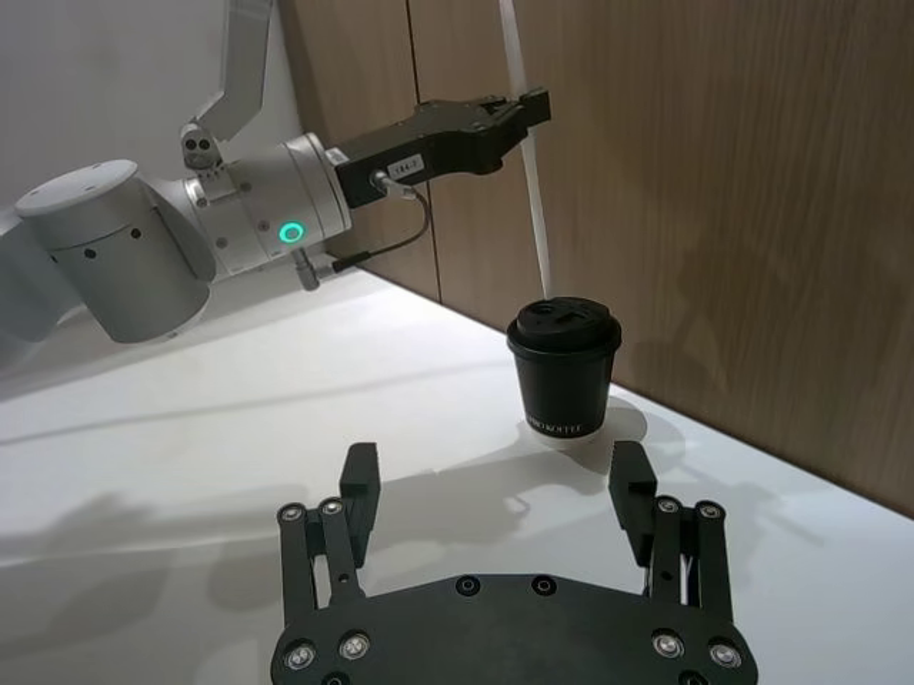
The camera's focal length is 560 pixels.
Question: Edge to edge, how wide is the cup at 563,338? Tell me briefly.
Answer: Looks like 0.072 meters.

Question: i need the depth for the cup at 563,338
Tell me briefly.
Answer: It's 0.416 meters away.

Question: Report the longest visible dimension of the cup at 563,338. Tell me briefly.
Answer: Somewhere around 0.113 meters.

